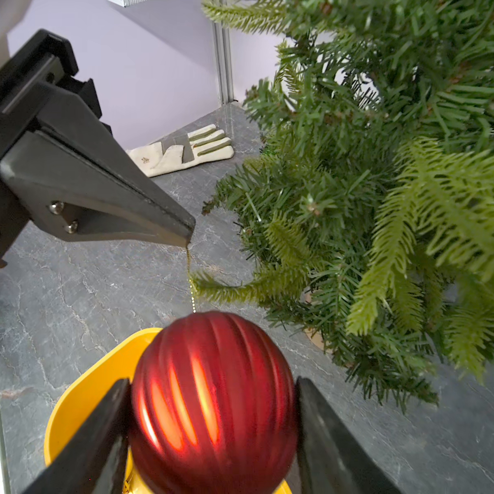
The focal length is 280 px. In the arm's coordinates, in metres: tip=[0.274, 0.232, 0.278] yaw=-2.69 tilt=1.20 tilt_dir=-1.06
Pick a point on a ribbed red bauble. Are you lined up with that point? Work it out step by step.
Ribbed red bauble: pixel (213, 433)
Where the gripper would land if lowered straight down: (210, 398)
Error right in the picture: about 0.005 m
Error up in the picture: about -0.013 m
Picture right, in the arm's axes = (cos(yaw), sin(yaw)) = (cos(-2.69), sin(-2.69)) = (-0.900, -0.436)
Picture up, in the arm's axes = (-sin(yaw), cos(yaw)) = (0.436, -0.900)
Move = error right * picture right + error up * picture up = 0.005 * (-0.900, -0.436) + (-0.013) * (0.436, -0.900) = (-0.010, 0.010) m
Target = tip + move = (0.274, 0.232) + (-0.010, 0.010) = (0.264, 0.242) m
Distance to move = sqrt((-0.010)^2 + 0.010^2) = 0.014 m
Lined up (within 0.02 m)? 0.014 < 0.02, so yes
